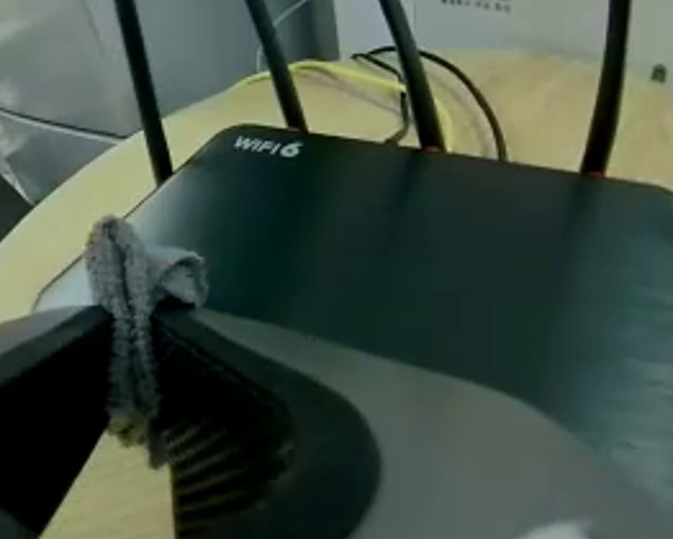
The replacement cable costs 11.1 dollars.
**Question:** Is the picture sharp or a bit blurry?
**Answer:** A bit blurry

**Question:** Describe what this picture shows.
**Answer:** A gripper holds a small grey cloth over a dark Wi-Fi router with upright black antennas, on a pale table with cables behind it.

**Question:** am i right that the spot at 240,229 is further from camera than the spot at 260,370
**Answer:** yes

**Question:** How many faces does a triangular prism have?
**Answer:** Five

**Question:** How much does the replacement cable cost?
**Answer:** 11.1 dollars

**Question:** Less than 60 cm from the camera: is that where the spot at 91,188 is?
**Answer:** yes

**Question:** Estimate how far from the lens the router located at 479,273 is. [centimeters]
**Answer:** 14.8

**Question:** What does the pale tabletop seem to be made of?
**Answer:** Wood or wood-effect board

